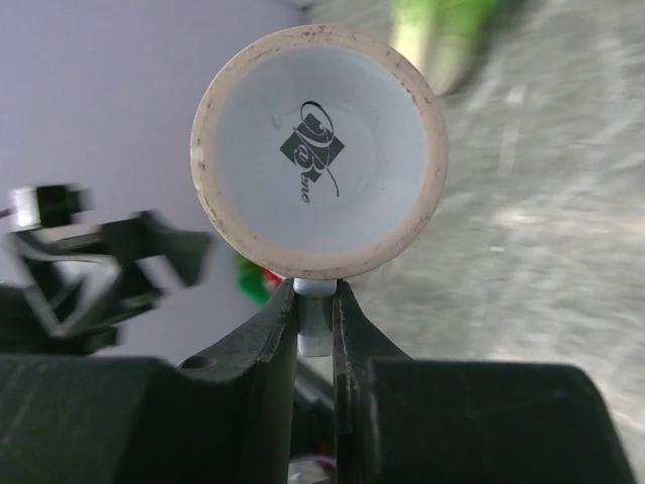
Operator: Verify: the spot at (466,17) has smaller depth from the camera than the spot at (25,105). Yes or no?
Robot: yes
Operator: From this vantage point, how far off is the spot at (605,389), in centimeters?
Robot: 32.5 cm
Operator: I want the one farther from the camera, the spot at (127,275) or the spot at (325,150).
Robot: the spot at (127,275)
Operator: the depth at the spot at (320,92), in centimeters?
Robot: 10.2 cm
